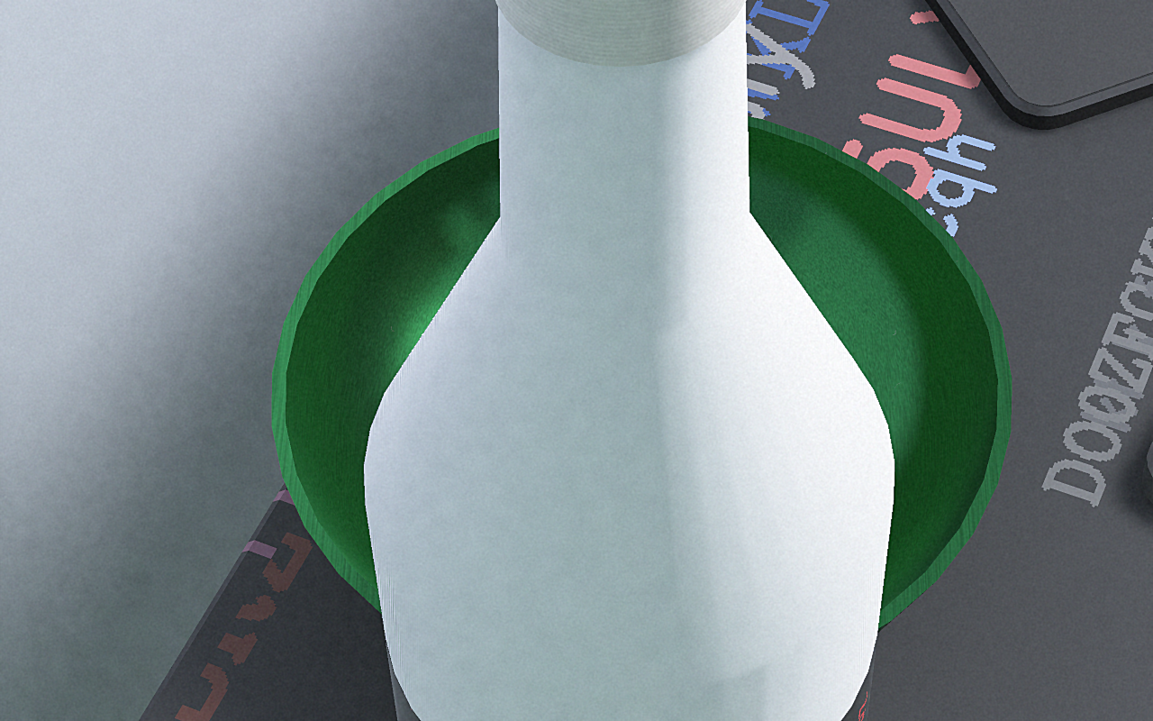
What is the depth value of the spot at pixel (974, 312) in mm? Say it as you would aloud.
Answer: Five hundred ninety millimetres
closer to camera: the spot at pixel (103, 280) or the spot at pixel (813, 334)?
Answer: The spot at pixel (813, 334)
Which is nearer to us in this shot, the spot at pixel (631, 556) or the spot at pixel (758, 62)?
Answer: The spot at pixel (631, 556)
Which is at less depth: the spot at pixel (706, 331) or the spot at pixel (1088, 636)?
Answer: The spot at pixel (706, 331)
How far is it from the spot at pixel (1088, 636) over to the spot at pixel (706, 331) in mm? Say it as you would aloud.
Answer: Two hundred sixty-nine millimetres
